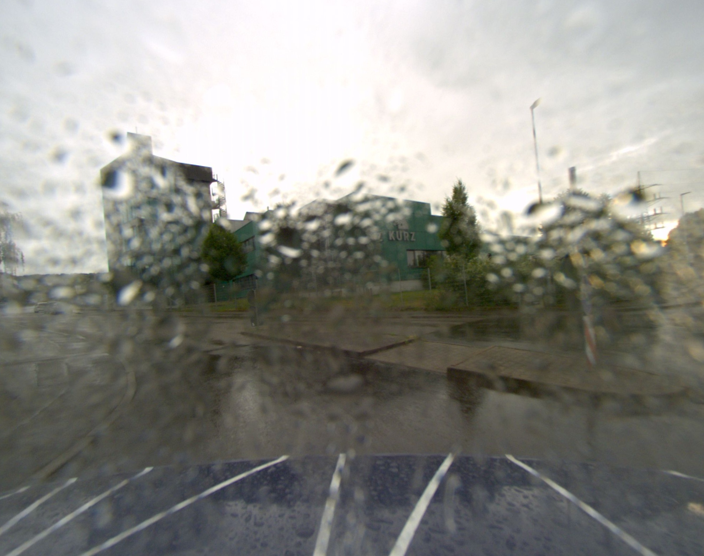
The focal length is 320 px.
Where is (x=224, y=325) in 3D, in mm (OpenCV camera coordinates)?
(-6220, 2306, 15457)

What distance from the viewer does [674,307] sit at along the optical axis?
14.9 metres

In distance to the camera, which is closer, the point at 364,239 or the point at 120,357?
the point at 120,357

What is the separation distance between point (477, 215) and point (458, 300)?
5.61m

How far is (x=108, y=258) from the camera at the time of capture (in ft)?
158

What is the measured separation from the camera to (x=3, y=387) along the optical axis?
5.30 meters

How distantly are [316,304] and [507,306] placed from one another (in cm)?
1129

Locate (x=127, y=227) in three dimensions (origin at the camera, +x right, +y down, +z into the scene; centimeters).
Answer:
(-3152, -700, 4499)

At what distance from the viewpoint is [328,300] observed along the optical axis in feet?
73.8

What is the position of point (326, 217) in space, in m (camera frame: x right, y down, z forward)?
(-2.38, -5.48, 29.68)

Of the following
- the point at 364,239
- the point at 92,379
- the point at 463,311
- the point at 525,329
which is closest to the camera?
the point at 92,379

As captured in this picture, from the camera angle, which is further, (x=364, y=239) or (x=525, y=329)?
(x=364, y=239)

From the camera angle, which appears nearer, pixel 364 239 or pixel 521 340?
pixel 521 340

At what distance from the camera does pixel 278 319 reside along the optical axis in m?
17.5

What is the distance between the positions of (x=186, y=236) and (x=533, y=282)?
4956 centimetres

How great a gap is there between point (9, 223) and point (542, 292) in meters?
45.9

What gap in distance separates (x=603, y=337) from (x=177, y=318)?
26.2 meters

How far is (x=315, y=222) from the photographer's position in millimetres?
33809

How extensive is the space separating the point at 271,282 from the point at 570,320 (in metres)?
24.6

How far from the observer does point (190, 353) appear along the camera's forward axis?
8.58 metres

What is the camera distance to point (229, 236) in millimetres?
29951

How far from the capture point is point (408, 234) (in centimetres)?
2702

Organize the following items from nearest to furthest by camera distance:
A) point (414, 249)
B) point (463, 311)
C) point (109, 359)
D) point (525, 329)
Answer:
point (109, 359) → point (463, 311) → point (525, 329) → point (414, 249)
